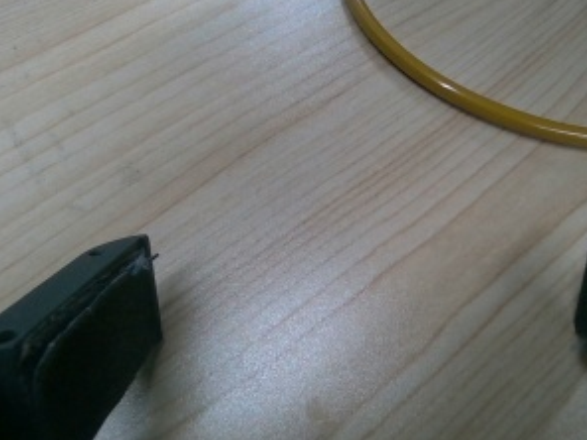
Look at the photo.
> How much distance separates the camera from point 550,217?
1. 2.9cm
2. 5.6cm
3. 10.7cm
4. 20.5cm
3.
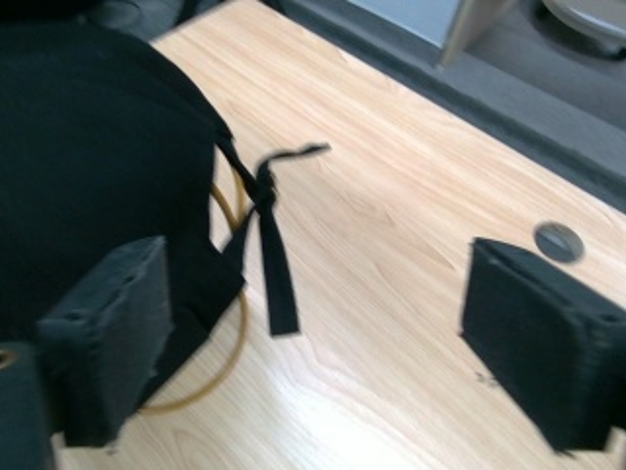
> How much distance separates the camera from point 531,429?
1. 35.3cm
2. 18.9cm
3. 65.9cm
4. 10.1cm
1.
